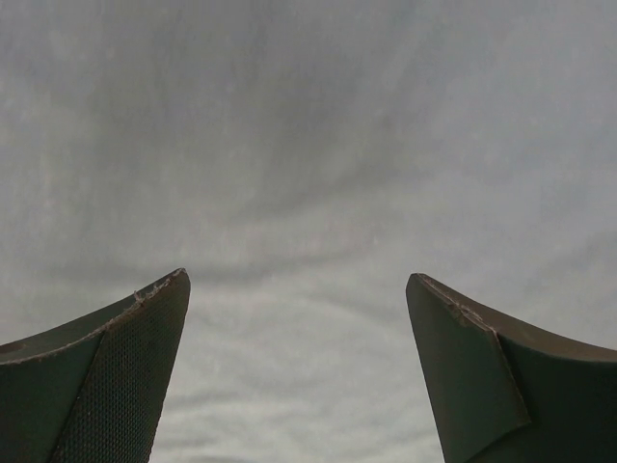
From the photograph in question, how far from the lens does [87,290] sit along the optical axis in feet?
0.71

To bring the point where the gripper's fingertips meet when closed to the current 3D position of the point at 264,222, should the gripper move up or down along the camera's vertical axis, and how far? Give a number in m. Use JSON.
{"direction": "up", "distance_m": 0.025}

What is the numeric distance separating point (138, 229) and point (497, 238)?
0.21 m

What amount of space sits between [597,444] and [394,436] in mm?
267

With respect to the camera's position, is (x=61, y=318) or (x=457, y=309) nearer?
(x=457, y=309)

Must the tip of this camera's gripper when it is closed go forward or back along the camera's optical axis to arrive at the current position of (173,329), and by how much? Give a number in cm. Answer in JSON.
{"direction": "back", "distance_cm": 1.9}

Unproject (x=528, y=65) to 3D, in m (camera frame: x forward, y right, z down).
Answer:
(0.193, 0.113, -0.087)

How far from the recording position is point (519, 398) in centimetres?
7.5

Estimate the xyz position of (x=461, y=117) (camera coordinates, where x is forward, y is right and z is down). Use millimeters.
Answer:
(200, 81, -62)

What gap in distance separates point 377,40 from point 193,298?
6.82 inches

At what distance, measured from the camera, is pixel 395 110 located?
0.20 metres

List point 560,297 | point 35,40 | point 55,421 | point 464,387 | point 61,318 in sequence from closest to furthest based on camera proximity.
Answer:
1. point 55,421
2. point 464,387
3. point 35,40
4. point 61,318
5. point 560,297

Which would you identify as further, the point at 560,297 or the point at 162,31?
the point at 560,297

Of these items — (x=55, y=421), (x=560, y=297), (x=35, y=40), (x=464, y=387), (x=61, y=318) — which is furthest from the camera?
(x=560, y=297)

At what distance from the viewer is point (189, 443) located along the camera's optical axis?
27.5cm

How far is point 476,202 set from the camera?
8.69 inches

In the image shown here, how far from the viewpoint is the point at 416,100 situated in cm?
19.4

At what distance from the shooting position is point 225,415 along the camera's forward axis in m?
0.27

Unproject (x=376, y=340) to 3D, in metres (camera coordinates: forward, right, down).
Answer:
(0.255, 0.045, 0.072)

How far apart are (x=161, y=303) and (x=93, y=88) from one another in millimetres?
120

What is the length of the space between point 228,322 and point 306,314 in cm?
4.9

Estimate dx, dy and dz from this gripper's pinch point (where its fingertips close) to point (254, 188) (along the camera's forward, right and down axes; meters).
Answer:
(0.055, -0.026, -0.042)

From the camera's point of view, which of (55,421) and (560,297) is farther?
(560,297)

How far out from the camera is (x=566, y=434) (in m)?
0.07

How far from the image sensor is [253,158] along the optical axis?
197 millimetres

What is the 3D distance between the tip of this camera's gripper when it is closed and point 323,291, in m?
0.09

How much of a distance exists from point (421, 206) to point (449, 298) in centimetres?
11.3
